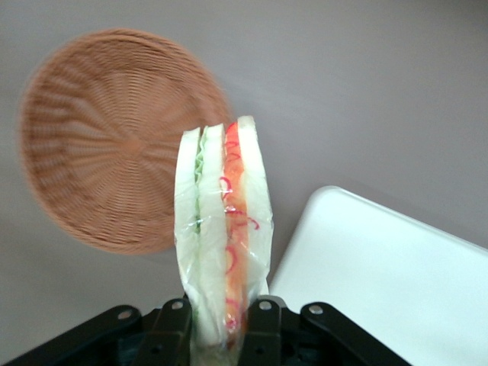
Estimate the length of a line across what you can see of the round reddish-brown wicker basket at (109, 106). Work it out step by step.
Real span ≈ 28.9 cm
Edges: (69, 232), (159, 37)
Apparent span = √((159 − 69)² + (232 − 37)²) = 215 px
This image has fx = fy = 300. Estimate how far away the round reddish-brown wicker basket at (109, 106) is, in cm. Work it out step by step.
Distance from the camera = focal length × real span ÷ apparent span = 300 × 28.9 ÷ 215 = 40.3 cm
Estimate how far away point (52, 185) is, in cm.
42.2
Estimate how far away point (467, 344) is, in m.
0.457
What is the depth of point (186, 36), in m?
0.420
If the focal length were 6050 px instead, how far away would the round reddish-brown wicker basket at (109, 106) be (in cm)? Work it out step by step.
Distance from the camera = focal length × real span ÷ apparent span = 6050 × 28.9 ÷ 215 = 813.2 cm
